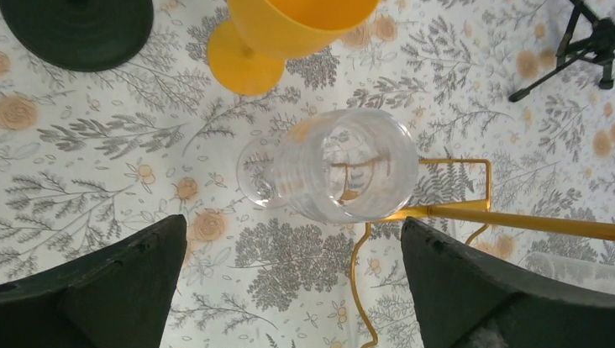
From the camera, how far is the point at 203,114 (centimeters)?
That's 32.6 cm.
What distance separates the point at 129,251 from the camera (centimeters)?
9.8 cm or so.
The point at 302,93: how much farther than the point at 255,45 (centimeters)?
Estimated 13.3 cm.
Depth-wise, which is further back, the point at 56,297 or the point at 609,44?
The point at 609,44.
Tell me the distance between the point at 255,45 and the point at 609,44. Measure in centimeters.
roughly 44.6 cm
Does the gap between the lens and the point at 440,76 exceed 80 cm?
no
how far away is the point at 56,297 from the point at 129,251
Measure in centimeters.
That's roughly 3.1 cm.
